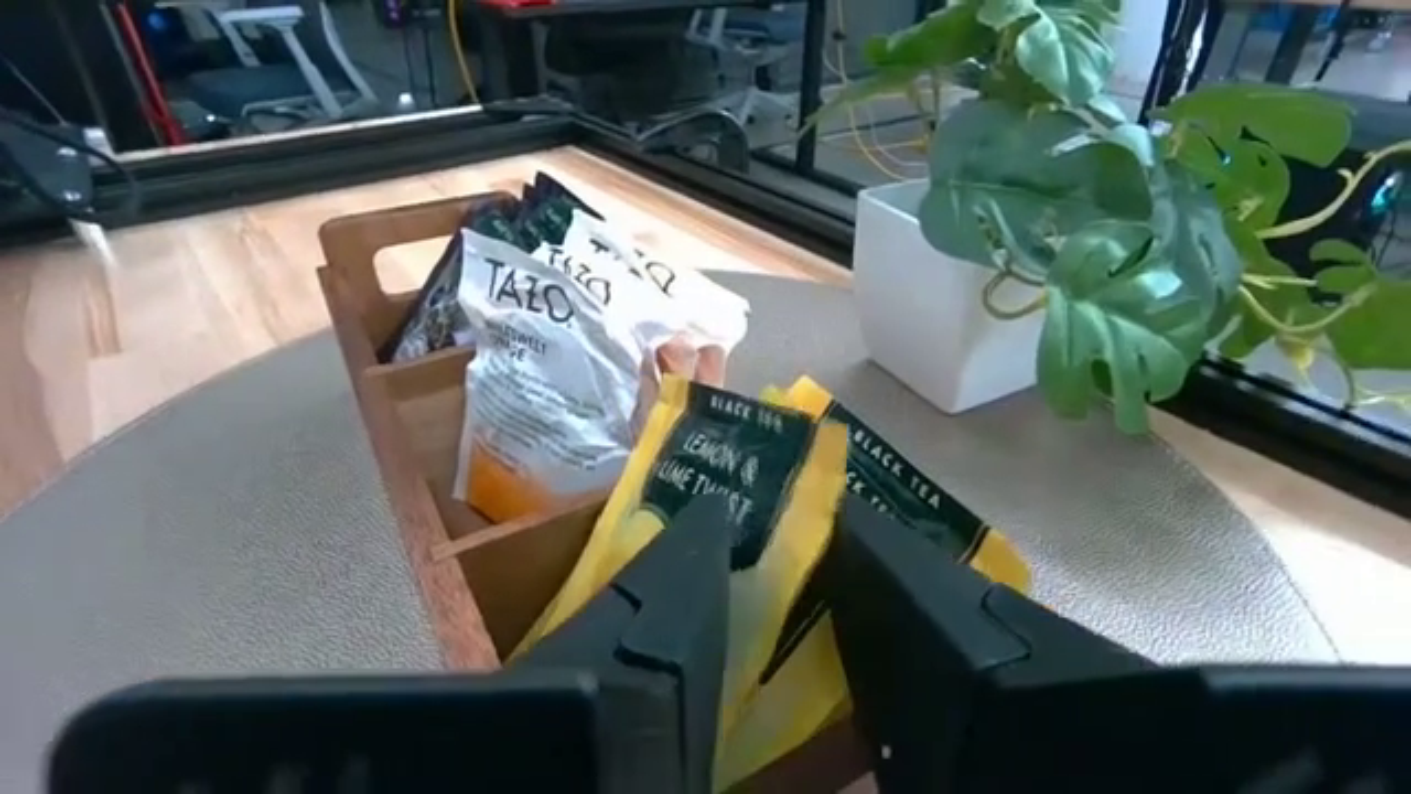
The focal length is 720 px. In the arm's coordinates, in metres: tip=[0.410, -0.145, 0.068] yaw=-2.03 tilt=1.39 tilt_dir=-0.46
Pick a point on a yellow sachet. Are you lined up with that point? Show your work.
Yellow sachet: pixel (777, 594)
Where the gripper would land if it went straight down: (786, 521)
Offset right in the image ~ -0.002 m
Offset up in the image ~ -0.013 m
Image right, in the arm's axes = (cos(yaw), sin(yaw)) = (cos(-2.03), sin(-2.03)) = (-0.443, -0.896)
Image up, in the arm's axes = (-sin(yaw), cos(yaw)) = (0.896, -0.443)
Move = offset right * image right + offset up * image up = -0.002 * (-0.443, -0.896) + (-0.013) * (0.896, -0.443) = (-0.011, 0.008) m
Target = tip + move = (0.410, -0.145) + (-0.011, 0.008) = (0.399, -0.137) m
Distance to move = sqrt((-0.011)**2 + 0.008**2) = 0.014 m
Lined up (within 0.02 m)? 0.014 < 0.02, so yes
